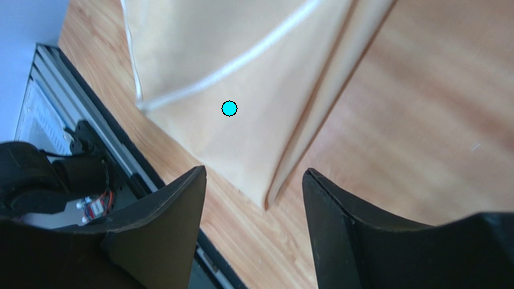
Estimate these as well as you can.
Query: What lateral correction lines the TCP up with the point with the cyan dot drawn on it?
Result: 2.6cm left
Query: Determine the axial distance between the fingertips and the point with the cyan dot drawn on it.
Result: approximately 12.6cm
